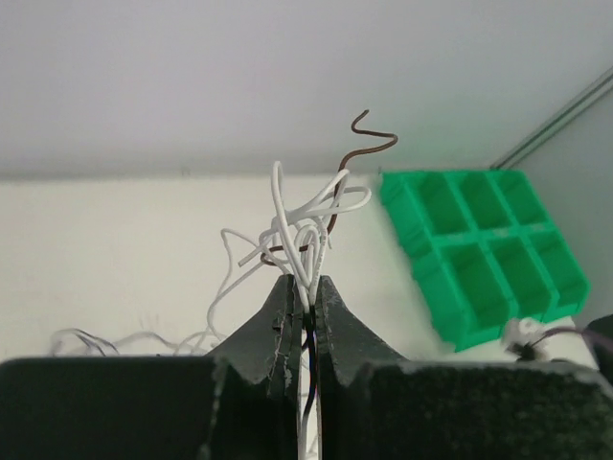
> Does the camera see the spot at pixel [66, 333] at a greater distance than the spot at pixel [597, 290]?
No.
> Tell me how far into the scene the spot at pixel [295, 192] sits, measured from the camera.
It's roughly 30.7 inches from the lens.
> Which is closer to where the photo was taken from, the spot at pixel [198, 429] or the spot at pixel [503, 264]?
Looks like the spot at pixel [198, 429].
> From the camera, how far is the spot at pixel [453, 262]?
31.2 inches, roughly.
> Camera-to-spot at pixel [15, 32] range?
Looks like 16.8 inches.
